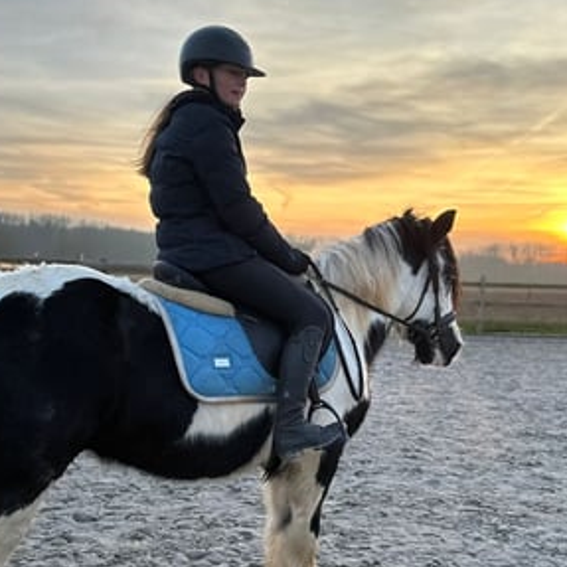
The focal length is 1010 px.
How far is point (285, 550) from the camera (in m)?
3.67
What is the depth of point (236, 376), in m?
3.25
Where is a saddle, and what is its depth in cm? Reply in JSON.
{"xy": [222, 340], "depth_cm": 324.6}
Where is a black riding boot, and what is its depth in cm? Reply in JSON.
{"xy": [297, 398], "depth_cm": 337.1}
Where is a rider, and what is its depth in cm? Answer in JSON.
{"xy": [232, 224], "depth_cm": 327.7}
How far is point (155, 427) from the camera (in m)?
3.13
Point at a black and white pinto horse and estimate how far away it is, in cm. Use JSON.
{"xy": [139, 415], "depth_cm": 309.4}
